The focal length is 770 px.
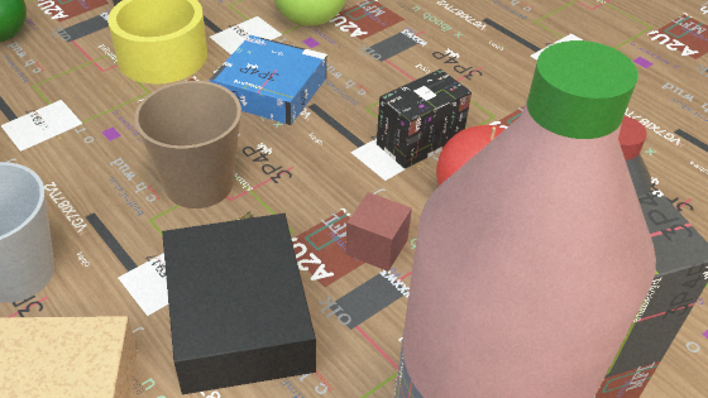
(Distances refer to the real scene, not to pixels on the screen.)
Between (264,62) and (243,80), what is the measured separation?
3.3cm

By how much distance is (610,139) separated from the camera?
25.2 centimetres

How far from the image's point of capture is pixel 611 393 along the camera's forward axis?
41.1cm

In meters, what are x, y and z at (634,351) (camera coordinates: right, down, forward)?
(0.134, 0.074, 0.384)

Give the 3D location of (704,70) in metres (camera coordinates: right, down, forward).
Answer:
(0.335, -0.123, 0.783)

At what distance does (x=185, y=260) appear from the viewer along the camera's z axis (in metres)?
0.536

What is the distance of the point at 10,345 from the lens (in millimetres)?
482

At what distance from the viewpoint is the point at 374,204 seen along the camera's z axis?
0.589m

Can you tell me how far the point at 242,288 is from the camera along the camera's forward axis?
52.0 centimetres

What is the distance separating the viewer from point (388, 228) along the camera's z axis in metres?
0.572

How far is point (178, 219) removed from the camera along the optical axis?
2.036ft

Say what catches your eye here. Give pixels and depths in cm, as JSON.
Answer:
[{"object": "bottle", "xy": [516, 308], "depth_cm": 27.2}, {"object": "box", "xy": [237, 305], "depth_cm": 51.0}]

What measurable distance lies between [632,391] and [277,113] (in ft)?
1.312
